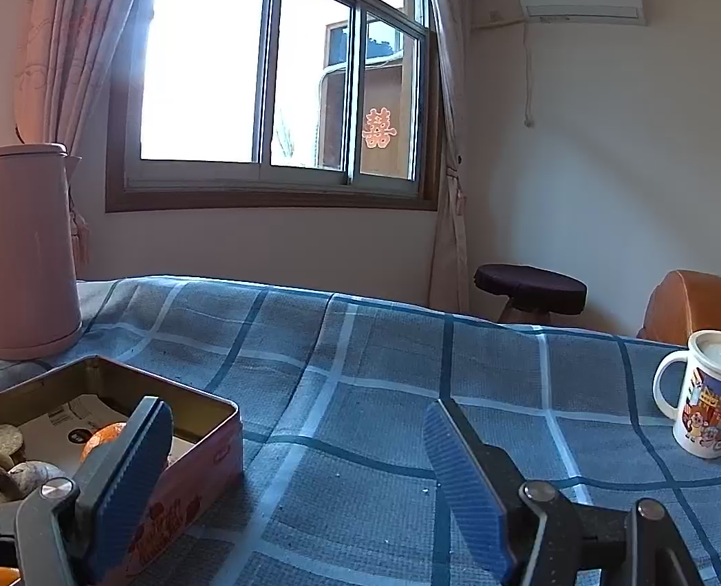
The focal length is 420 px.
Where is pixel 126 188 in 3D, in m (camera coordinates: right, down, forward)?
(-0.669, -0.307, 1.063)

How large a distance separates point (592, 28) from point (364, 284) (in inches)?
81.24

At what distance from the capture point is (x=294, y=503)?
0.23 m

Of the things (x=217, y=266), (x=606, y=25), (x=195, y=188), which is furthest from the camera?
(x=606, y=25)

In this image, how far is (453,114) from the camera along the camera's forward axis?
7.280ft

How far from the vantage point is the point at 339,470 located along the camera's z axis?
0.27 m

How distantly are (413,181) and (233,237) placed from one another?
125.5 cm

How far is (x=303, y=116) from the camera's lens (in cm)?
167.2

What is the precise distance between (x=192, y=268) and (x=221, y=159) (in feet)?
1.30

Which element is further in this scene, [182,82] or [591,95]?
[591,95]

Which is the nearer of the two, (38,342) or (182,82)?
(38,342)

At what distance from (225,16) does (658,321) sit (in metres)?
2.03

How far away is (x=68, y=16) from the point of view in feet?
2.27

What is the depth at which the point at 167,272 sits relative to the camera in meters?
1.23

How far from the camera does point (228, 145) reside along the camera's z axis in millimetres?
1415

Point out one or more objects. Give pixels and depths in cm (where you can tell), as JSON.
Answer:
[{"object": "lidded mug", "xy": [711, 396]}, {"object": "blue checked cloth", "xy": [360, 369], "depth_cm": 39.4}]

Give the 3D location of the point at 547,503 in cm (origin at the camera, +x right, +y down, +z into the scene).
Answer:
(4.0, 4.3, 7.4)

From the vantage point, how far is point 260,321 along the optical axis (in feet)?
1.43
